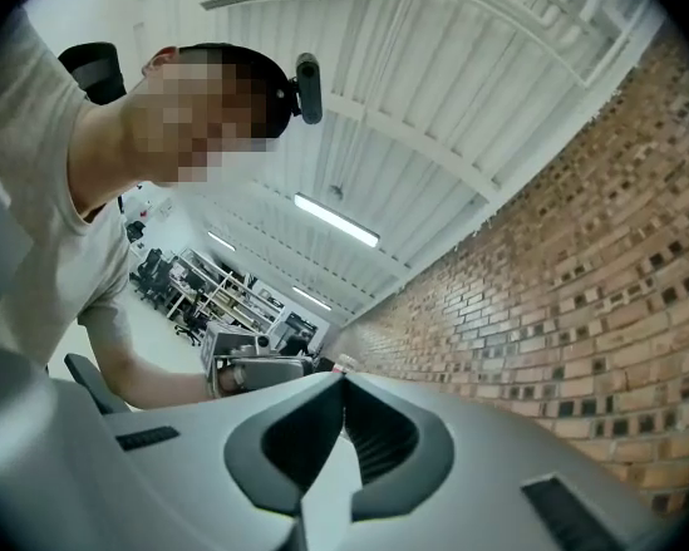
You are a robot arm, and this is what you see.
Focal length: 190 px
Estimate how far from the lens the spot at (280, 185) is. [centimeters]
Approximately 278.9 cm.
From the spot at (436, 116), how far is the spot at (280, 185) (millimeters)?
The distance is about 2376 mm.
